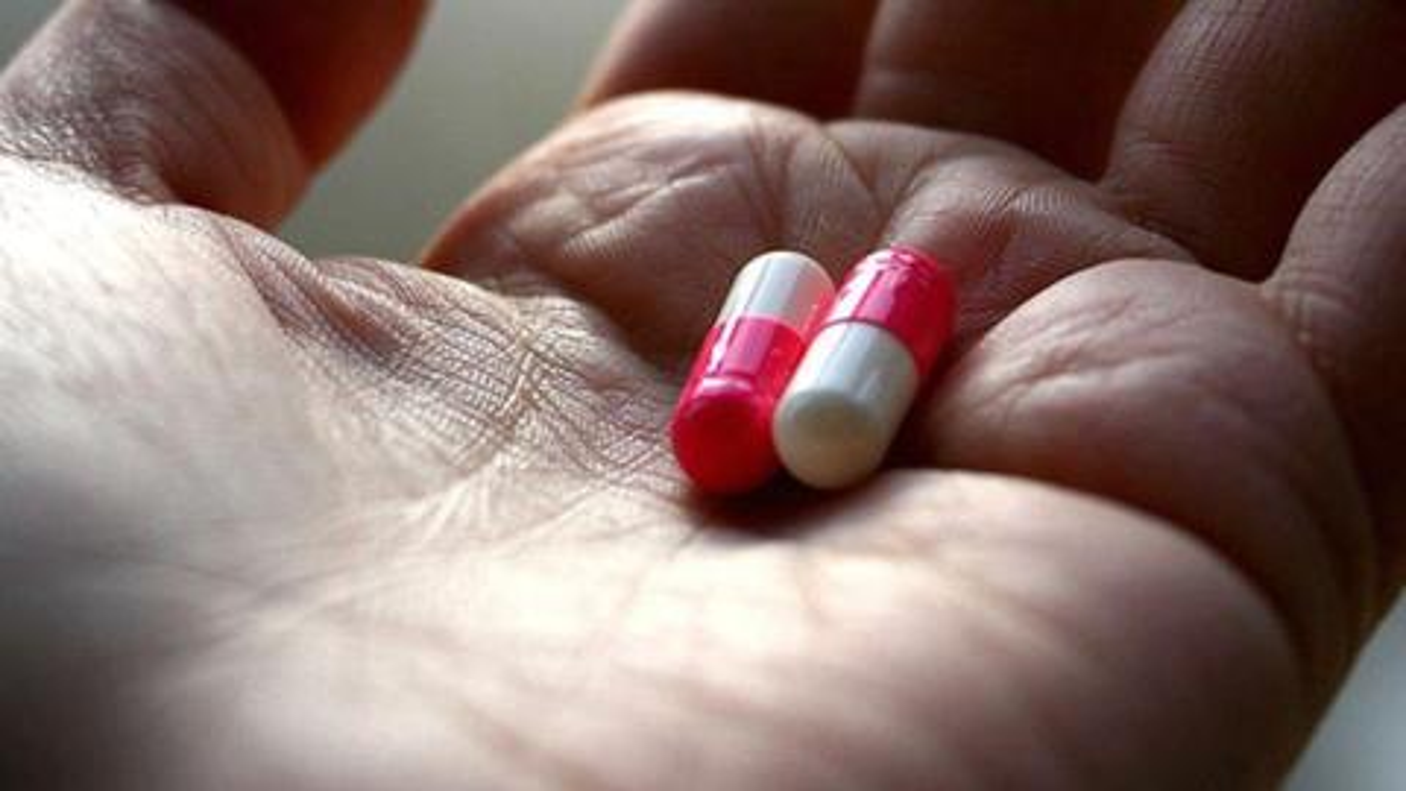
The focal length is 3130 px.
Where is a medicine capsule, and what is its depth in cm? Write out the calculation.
Pixel: (748, 373)
Edge pixels: (701, 487), (795, 253)
Span in the image = √((795 − 701)² + (487 − 253)²) = 252 px
Actual span ≈ 1.7 cm
Distance = focal length × actual span ÷ span in the image = 3130 × 1.7 ÷ 252 = 21.1 cm
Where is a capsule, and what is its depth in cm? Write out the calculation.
Pixel: (865, 367)
Edge pixels: (804, 481), (927, 256)
Span in the image = √((927 − 804)² + (481 − 256)²) = 256 px
Actual span ≈ 1.7 cm
Distance = focal length × actual span ÷ span in the image = 3130 × 1.7 ÷ 256 = 20.8 cm
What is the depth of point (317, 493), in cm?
20.1
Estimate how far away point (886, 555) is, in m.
0.193
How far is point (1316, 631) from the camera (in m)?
0.196
